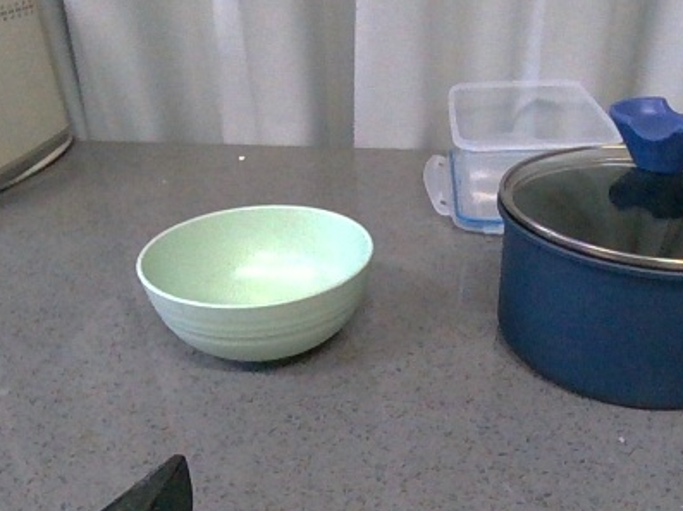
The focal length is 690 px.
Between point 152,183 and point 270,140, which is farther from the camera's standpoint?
point 270,140

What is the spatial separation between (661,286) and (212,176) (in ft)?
1.657

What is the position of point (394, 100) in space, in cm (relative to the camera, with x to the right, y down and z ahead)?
(5.9, -16.5, 75.1)

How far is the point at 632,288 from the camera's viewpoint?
0.309 metres

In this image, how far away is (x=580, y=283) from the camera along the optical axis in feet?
1.067

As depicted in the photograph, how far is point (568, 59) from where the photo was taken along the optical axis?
69.7cm

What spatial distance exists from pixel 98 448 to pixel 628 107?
0.325m

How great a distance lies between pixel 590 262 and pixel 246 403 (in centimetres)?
19.1

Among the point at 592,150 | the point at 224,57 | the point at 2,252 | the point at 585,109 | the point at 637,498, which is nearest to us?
the point at 637,498

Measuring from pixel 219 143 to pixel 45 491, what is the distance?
0.554m

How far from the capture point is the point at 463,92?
0.720m

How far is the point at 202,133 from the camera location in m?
0.818

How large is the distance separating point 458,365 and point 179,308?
0.156 m

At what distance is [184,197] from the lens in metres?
0.662

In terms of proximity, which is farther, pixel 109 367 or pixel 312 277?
pixel 312 277

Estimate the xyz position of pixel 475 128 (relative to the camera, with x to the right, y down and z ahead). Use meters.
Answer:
(0.144, -0.135, 0.735)

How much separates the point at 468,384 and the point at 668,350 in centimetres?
10.6

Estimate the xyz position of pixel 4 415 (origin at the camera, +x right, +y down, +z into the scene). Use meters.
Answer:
(-0.177, 0.085, 0.370)

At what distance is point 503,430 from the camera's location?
0.332 m

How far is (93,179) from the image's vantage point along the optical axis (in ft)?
2.353

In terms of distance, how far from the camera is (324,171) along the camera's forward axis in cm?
71.5

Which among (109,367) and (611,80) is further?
(611,80)

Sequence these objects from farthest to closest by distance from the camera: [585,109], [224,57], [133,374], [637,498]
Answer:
[224,57]
[585,109]
[133,374]
[637,498]
